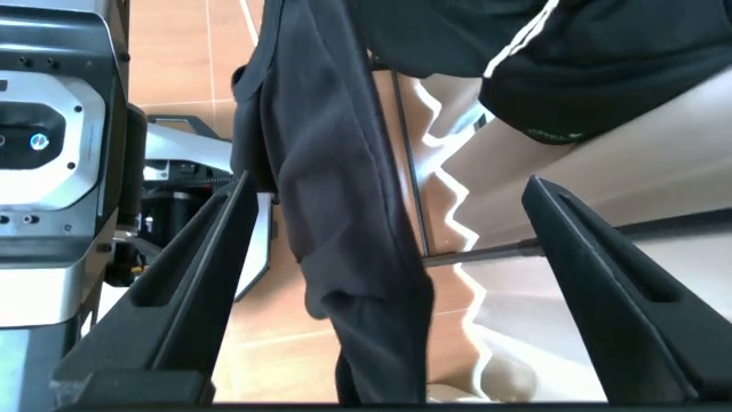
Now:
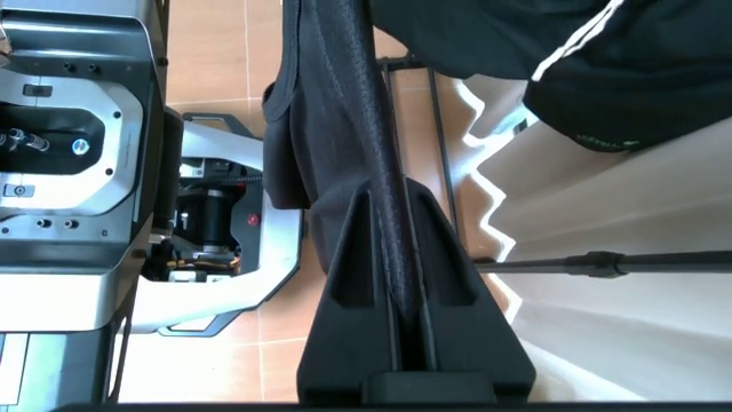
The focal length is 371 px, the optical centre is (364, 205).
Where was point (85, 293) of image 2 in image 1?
[48, 286]
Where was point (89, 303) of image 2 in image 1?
[54, 297]
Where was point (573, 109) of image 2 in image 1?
[522, 104]
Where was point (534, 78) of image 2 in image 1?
[486, 75]
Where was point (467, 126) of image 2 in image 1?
[426, 126]
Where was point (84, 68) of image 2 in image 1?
[41, 62]
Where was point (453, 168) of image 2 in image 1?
[418, 167]
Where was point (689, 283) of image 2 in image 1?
hidden
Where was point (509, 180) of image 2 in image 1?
[471, 176]
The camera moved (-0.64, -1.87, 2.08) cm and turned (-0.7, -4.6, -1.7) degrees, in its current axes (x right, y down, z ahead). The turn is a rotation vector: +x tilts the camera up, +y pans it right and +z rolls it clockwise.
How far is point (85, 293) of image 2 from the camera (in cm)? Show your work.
Same point in image 1: (48, 286)
Lens distortion: small
Corrected for the turn = (48, 286) rotated by (0.7, 4.6, 1.7) degrees = (95, 268)
Parallax in y = 268 − 293 = -25 px
Pixels from centre = 268 − 205 = 63 px
Depth = (focal length × move down − pixels from centre × move ahead) ÷ parallax = (371 × (-1.87) − 63 × 2.08) ÷ (-25) = (-693.77 − 131.04) ÷ (-25) = -824.81 ÷ (-25) = 33.0 cm
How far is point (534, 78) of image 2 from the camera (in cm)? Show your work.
Same point in image 1: (486, 75)
Lens distortion: small
Corrected for the turn = (486, 75) rotated by (0.7, 4.6, 1.7) degrees = (525, 70)
Parallax in x = 525 − 534 = -9 px, too small to triangulate
Depth by eye ≈ 51.7 cm
